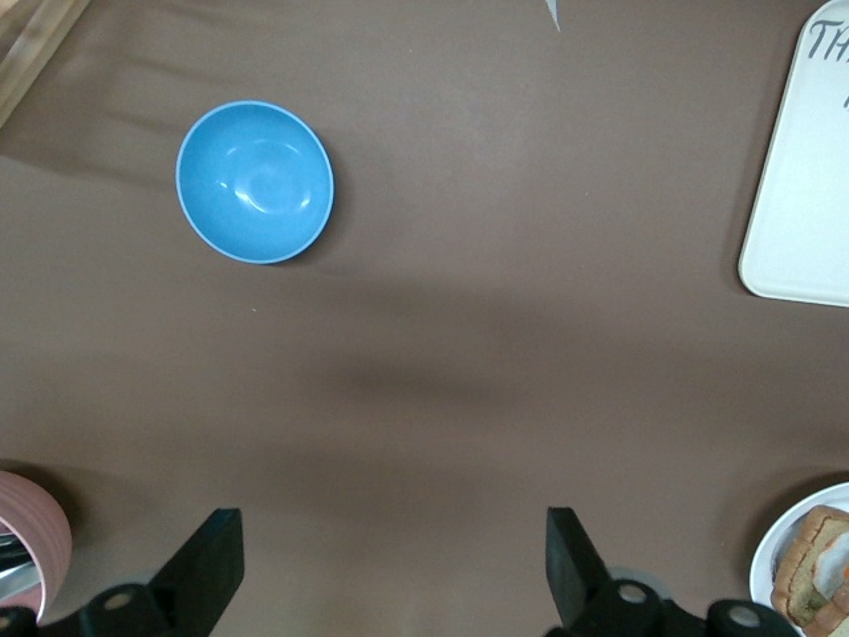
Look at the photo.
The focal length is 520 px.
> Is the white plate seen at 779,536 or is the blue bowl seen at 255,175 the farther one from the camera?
The white plate
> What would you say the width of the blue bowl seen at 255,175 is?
13.2 cm
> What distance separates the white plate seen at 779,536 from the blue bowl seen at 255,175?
66.1 cm
